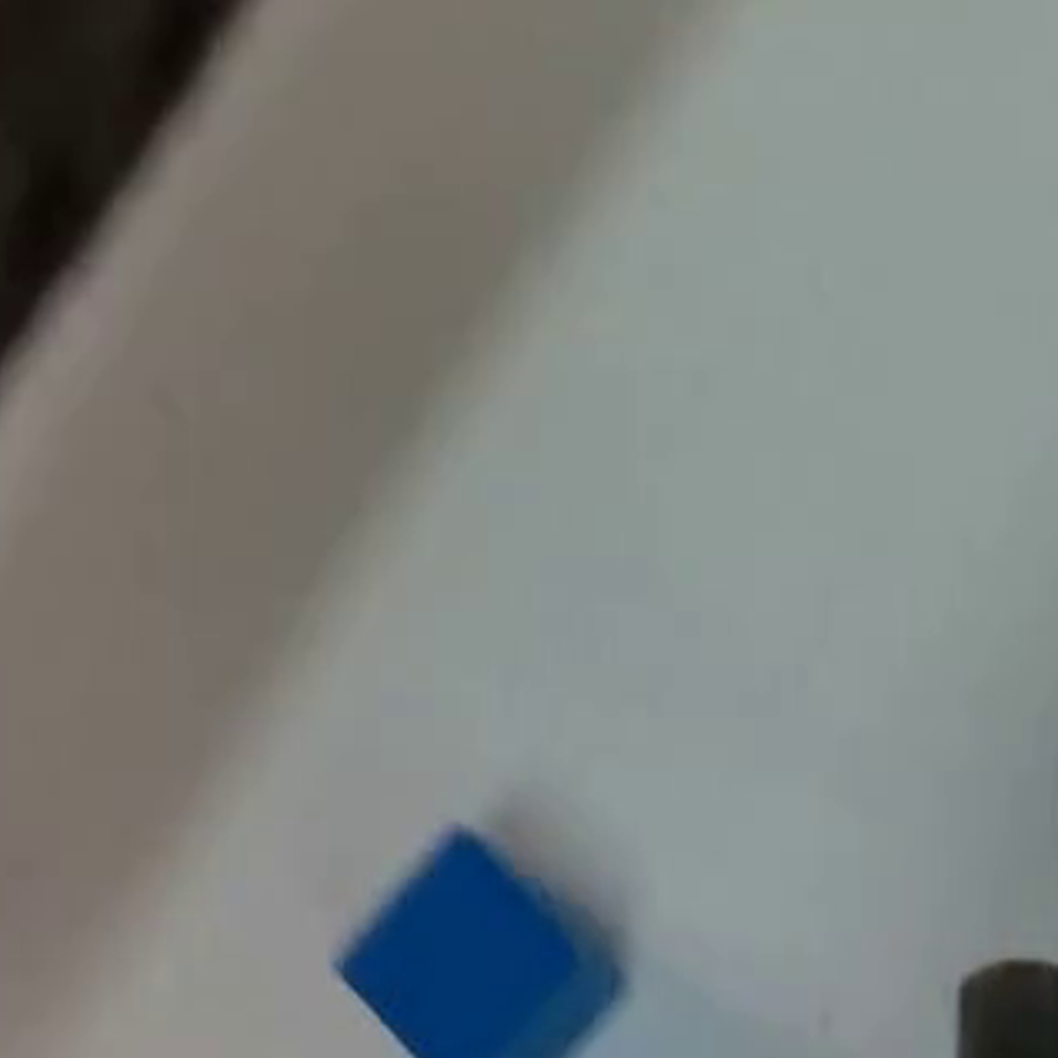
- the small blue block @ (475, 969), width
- Approx. 3.7 centimeters.
